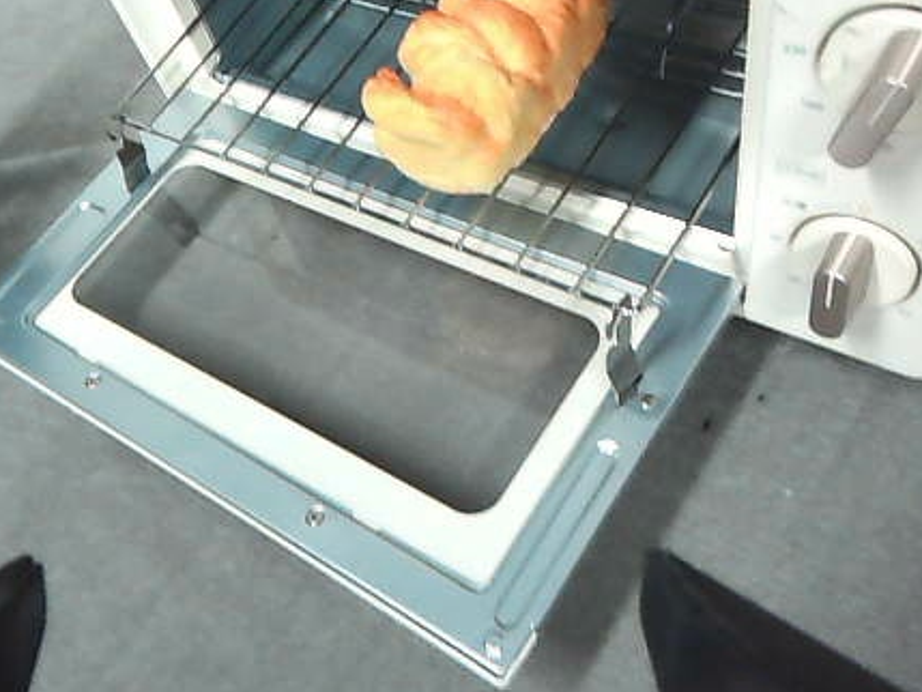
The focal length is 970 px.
Query: how far ahead along the gripper direction is the bread
Answer in mm. Return JSON.
Result: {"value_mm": 233}
Query: Find the left/right offset of the bread relative to the tips of the gripper. Answer in mm. Return JSON. Use signs: + is right.
Result: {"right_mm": 52}
Query: After going 210 mm forward, am I still short of the oven? Return JSON.
Result: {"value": true}
Query: Teleop check: in the wrist view, should I jog up or down to line up with the bread, and how far (mm)? Return JSON. Use signs: + is down.
Result: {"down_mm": -46}
Query: to reach the oven do the jaws go right? Return JSON.
Result: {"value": true}
